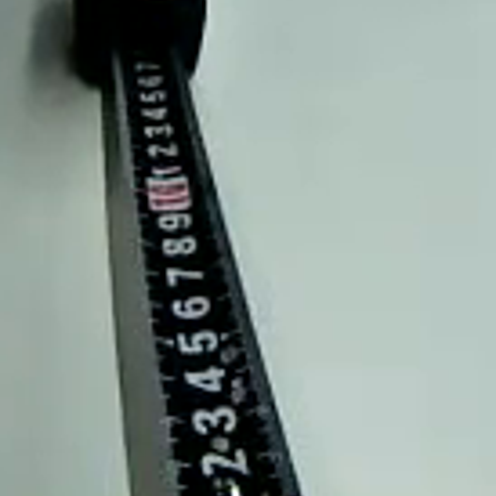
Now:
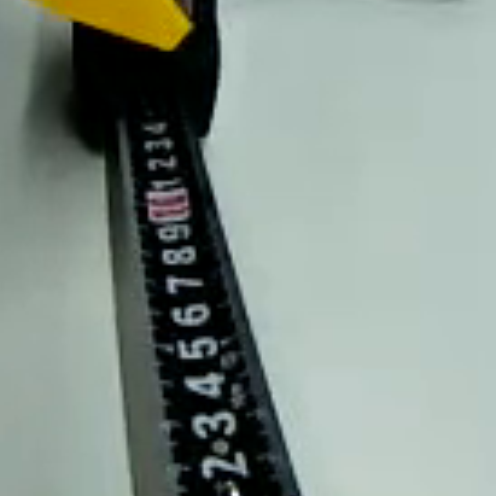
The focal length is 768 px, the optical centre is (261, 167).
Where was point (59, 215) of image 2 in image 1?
[63, 149]
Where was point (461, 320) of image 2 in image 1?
[436, 249]
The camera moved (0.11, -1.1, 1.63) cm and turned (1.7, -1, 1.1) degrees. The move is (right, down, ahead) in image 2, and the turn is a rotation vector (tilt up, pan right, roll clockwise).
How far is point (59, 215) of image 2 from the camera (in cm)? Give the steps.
Match in image 1: (63, 149)
Lens distortion: small
Without the rotation = (63, 149) rotated by (-1.7, 1, -1.1) degrees = (77, 175)
Shift in y = 175 - 215 = -40 px
Pixels from centre = 175 - 167 = 8 px
Depth = (focal length · move down - pixels from centre · move ahead) / shift = (768 · (-1.1) - 8 · 1.63) / (-40) = (-844.8 - 13.04) / (-40) = -857.84 / (-40) = 21.4 cm
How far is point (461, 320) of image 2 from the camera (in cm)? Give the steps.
Match in image 1: (436, 249)
Lens distortion: too large to triangulate
Depth by eye ≈ 18.5 cm
